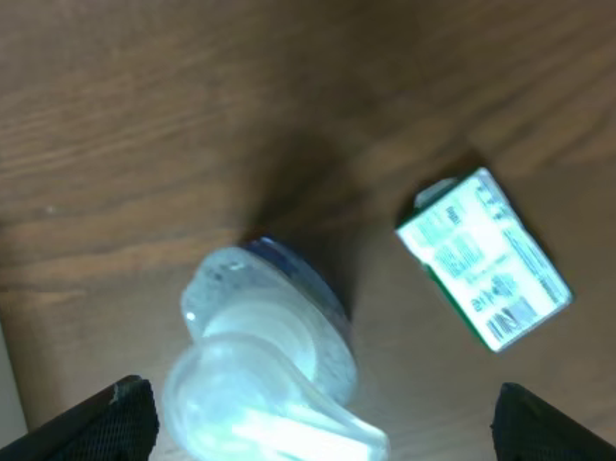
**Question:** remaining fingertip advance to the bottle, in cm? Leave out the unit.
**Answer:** 1.6

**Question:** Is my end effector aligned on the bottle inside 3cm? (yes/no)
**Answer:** yes

